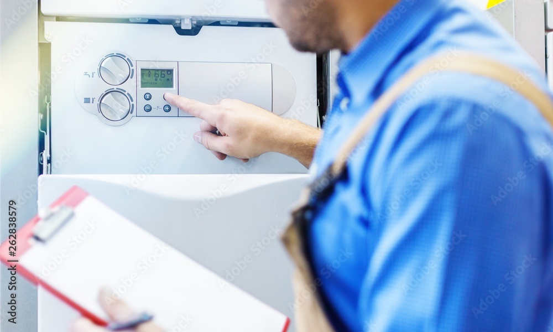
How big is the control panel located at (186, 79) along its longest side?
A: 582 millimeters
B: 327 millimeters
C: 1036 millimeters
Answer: B
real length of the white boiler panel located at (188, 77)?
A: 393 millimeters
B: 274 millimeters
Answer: A
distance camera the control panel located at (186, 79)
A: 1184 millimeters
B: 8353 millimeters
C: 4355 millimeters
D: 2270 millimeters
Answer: A
